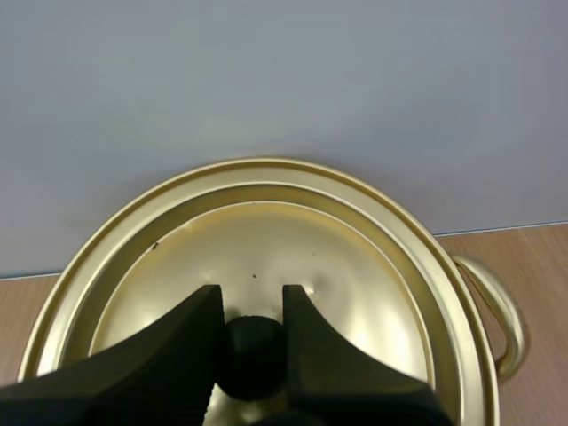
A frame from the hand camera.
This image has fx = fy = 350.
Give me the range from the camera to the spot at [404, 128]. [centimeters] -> The camera is 15.7 cm from the spot at [404, 128].
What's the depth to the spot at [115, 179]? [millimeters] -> The spot at [115, 179] sits about 169 mm away.
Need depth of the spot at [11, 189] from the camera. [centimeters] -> Depth: 16.8 cm.
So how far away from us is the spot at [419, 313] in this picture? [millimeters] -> Maybe 144 mm.
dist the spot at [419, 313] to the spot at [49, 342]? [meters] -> Just about 0.156 m.
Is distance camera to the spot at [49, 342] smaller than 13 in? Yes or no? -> Yes
